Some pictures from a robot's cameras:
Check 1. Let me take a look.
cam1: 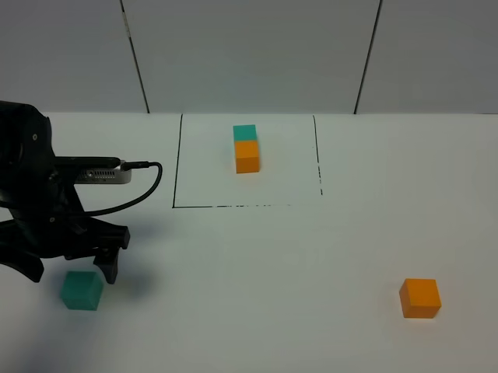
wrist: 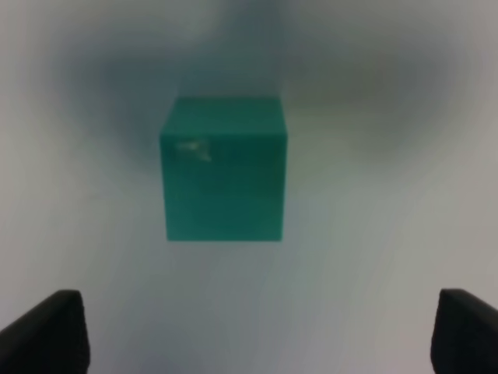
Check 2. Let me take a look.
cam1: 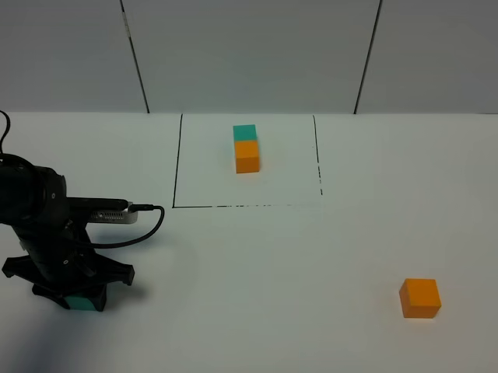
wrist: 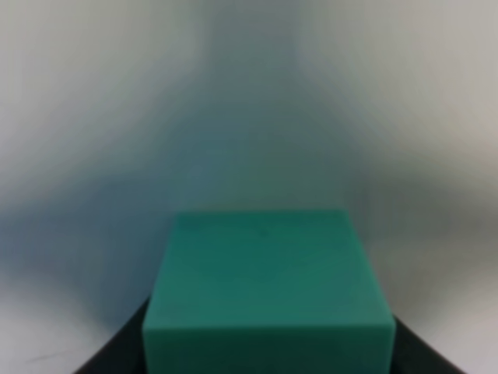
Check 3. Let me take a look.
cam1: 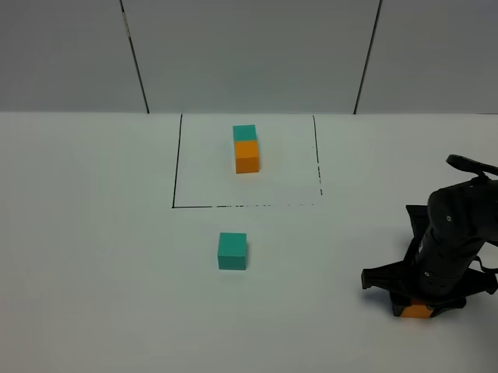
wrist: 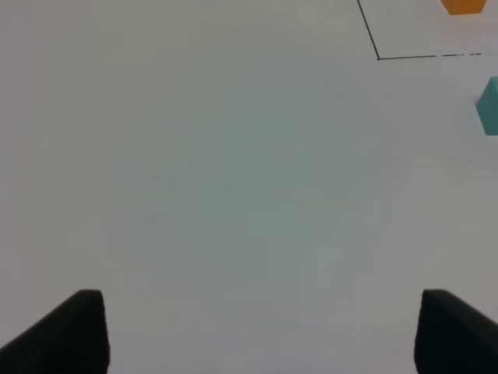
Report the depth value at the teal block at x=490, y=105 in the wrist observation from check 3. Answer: 46.4 cm
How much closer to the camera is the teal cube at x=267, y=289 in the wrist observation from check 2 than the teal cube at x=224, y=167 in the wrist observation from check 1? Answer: 5.3 cm
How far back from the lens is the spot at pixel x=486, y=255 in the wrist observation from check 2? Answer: 10.6 cm
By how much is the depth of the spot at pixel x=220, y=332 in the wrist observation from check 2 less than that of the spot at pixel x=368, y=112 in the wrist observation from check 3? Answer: 40.4 cm
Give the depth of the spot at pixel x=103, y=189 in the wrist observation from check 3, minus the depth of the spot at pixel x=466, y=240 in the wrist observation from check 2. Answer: 31.3 cm
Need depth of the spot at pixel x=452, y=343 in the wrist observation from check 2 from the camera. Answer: 11.4 cm
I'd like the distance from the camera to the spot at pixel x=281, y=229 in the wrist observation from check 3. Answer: 38.9 cm
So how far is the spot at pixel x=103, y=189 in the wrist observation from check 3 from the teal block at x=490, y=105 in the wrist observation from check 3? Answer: 37.4 cm
